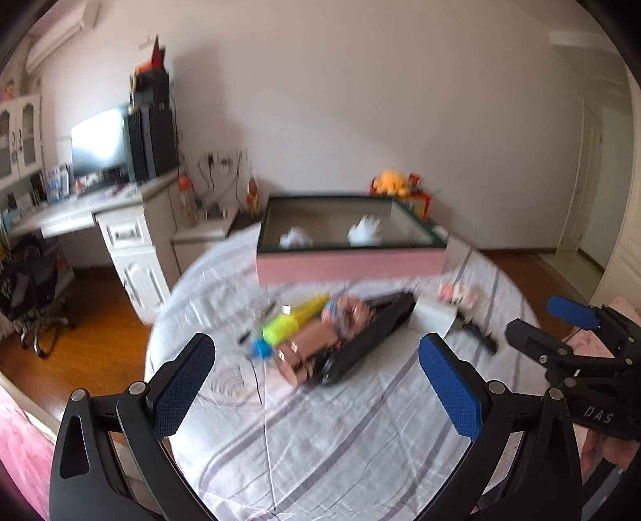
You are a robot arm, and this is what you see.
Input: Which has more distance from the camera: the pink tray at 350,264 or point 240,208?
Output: Point 240,208
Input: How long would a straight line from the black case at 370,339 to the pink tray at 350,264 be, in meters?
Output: 0.129 metres
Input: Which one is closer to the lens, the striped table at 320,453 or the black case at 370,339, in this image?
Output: The striped table
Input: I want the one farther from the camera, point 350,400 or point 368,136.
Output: Point 368,136
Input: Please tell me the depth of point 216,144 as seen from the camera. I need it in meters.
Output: 1.179 metres
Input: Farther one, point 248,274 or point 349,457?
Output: Point 248,274
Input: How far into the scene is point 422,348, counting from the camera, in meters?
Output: 0.101 metres
